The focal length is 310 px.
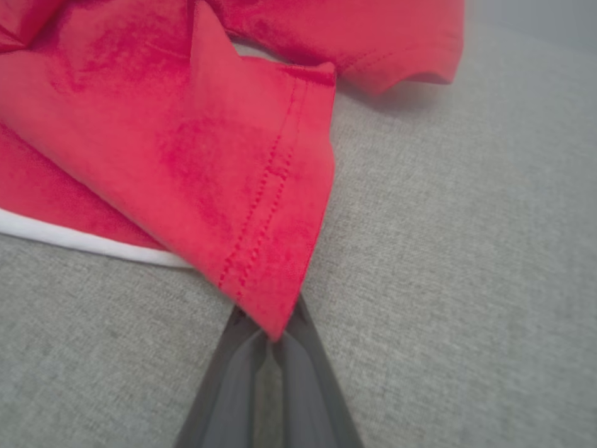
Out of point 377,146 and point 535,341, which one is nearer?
point 535,341

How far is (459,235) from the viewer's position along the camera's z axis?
10.9 cm

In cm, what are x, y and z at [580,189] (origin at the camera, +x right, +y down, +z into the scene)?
(10.7, -1.3, 12.7)

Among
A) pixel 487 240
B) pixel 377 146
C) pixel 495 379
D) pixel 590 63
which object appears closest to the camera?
pixel 495 379

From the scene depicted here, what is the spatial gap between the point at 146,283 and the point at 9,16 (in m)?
0.149

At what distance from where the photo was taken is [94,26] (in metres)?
0.138

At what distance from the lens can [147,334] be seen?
8.3cm

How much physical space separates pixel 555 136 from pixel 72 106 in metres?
0.205

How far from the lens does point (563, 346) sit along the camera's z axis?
0.090 metres

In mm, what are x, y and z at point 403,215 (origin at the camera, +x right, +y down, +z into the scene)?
(35, -3, 112)

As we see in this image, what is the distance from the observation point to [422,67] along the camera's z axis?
0.132 meters

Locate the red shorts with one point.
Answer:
(215, 155)

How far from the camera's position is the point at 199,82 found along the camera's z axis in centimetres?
11.7

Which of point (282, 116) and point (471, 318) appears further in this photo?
point (282, 116)

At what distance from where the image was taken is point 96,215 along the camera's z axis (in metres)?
0.100

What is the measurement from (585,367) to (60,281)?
156 mm

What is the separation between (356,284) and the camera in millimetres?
95

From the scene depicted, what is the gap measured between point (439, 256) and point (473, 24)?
19.2 cm
